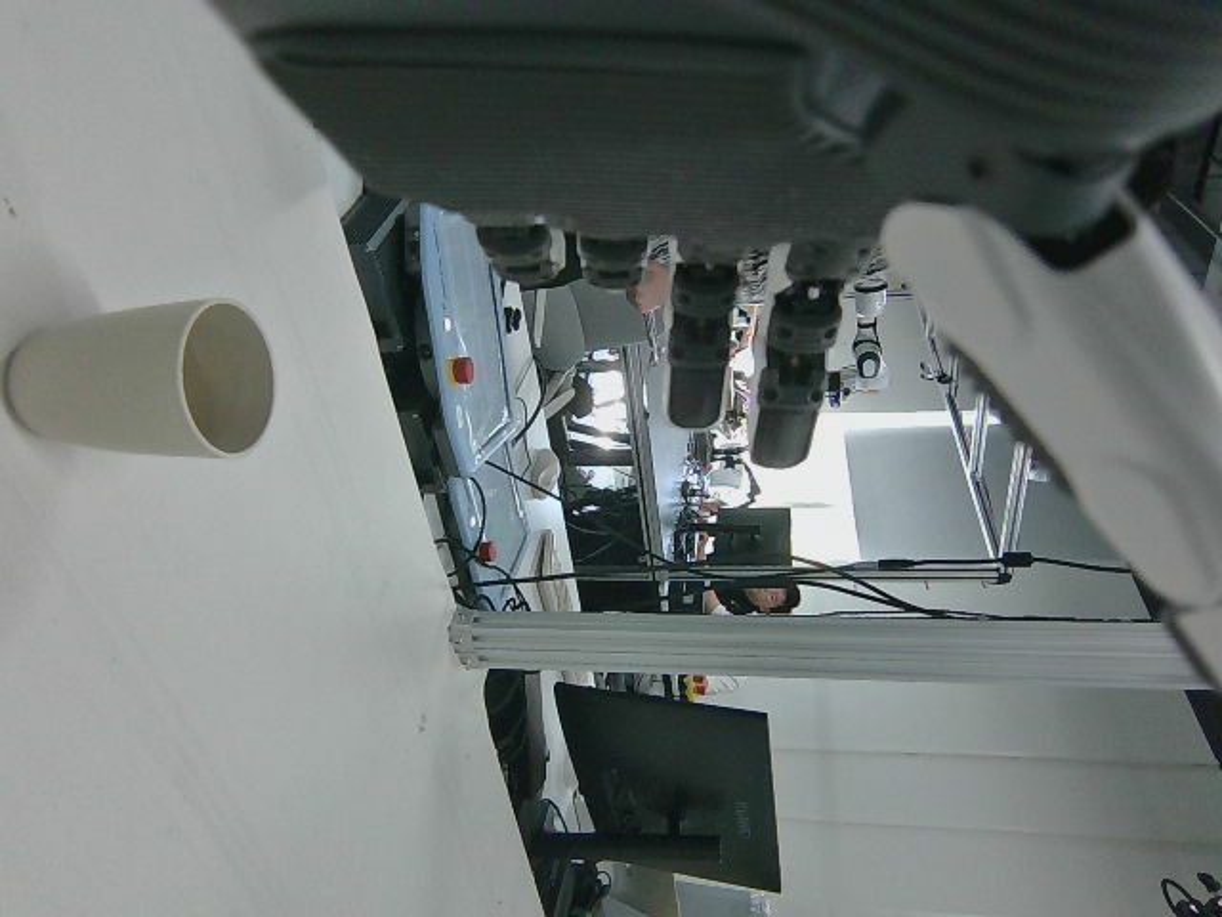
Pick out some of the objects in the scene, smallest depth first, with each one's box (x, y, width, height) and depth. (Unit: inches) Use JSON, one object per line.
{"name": "white cup", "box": [6, 300, 267, 157], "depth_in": 18.8}
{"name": "red emergency stop button", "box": [449, 355, 26, 29], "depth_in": 36.8}
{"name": "black computer monitor", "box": [537, 682, 244, 210], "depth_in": 54.7}

